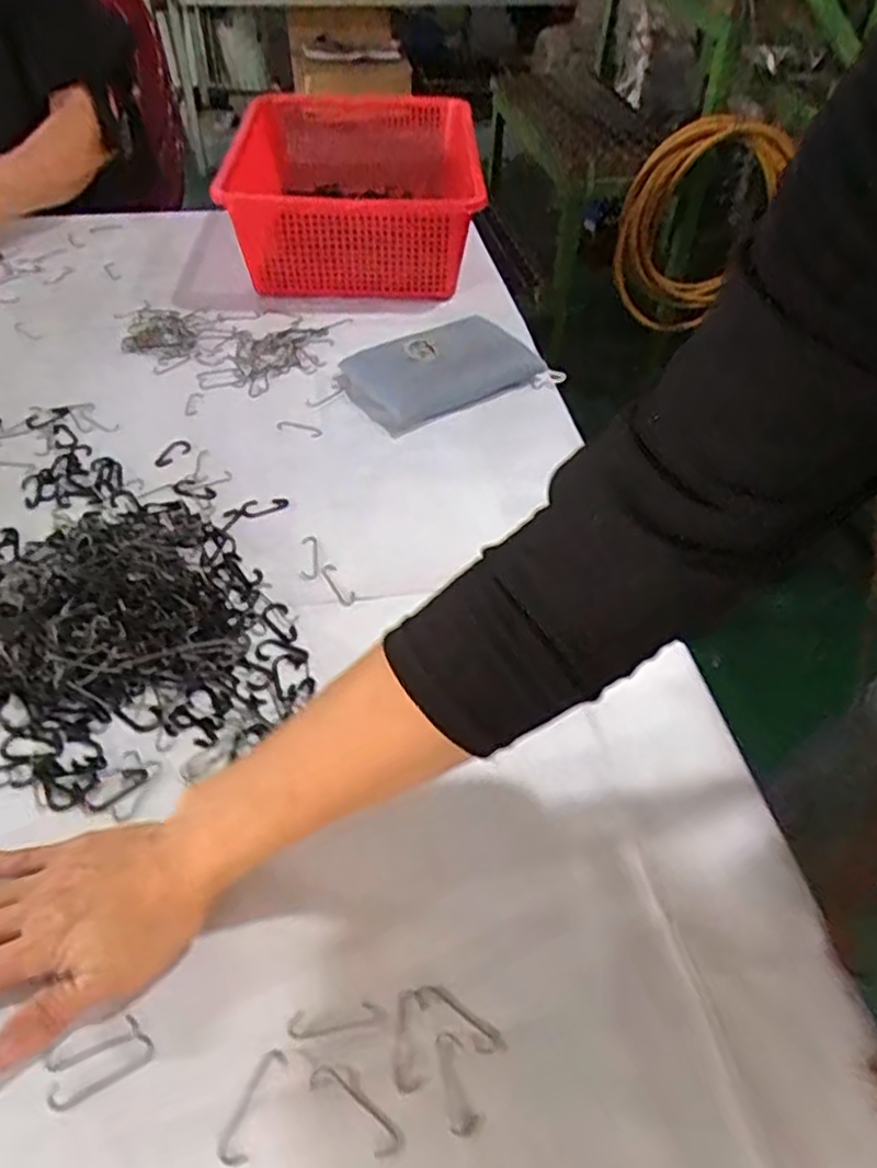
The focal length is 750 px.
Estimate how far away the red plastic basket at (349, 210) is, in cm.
88.5
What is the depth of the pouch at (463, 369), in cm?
71.1
